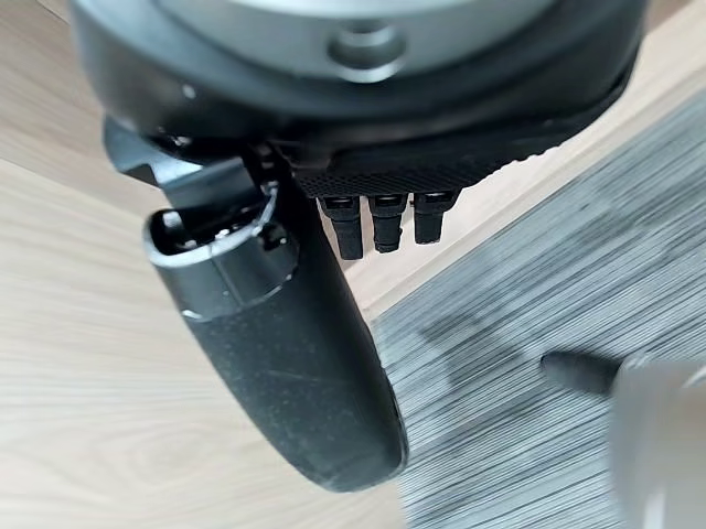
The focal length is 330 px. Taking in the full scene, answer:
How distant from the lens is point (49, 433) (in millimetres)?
226

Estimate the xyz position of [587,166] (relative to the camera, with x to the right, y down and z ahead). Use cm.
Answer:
(40.1, -18.6, 56.8)

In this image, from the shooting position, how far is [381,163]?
64mm

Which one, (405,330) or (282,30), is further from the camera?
(405,330)

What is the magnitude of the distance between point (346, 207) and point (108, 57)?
3.35 inches

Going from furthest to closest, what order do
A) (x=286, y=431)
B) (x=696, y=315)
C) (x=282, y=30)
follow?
(x=696, y=315), (x=286, y=431), (x=282, y=30)

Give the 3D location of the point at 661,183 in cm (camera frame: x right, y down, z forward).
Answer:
(49.2, -14.7, 52.7)

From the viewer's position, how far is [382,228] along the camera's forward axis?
0.159 m

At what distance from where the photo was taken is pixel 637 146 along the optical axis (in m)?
0.560

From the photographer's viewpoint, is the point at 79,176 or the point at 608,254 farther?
the point at 608,254

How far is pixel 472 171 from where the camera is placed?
0.070m

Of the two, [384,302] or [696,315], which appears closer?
[696,315]

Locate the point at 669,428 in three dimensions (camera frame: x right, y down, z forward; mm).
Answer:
(108, 51, 112)

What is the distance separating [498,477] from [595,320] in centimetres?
29.2

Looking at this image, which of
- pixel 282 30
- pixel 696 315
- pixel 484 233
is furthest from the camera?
pixel 484 233

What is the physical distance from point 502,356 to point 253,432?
0.426 meters

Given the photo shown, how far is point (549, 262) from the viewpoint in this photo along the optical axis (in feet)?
1.896

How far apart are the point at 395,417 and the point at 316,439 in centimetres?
1.9

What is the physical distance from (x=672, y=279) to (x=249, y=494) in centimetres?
62.9

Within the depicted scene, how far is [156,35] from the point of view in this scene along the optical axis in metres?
0.040

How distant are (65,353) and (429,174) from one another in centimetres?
30.4

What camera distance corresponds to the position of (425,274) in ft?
2.153

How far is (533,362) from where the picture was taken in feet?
1.807
